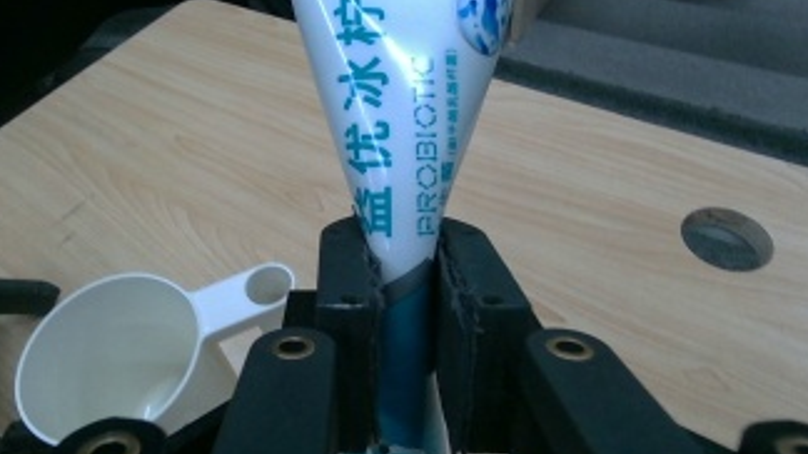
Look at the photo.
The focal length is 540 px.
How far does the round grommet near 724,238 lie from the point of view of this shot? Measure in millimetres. About 326 millimetres
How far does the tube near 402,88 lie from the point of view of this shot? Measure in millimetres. About 80 millimetres
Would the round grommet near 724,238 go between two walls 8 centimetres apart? Yes
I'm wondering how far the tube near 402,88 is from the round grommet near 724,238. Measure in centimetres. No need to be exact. About 33 centimetres
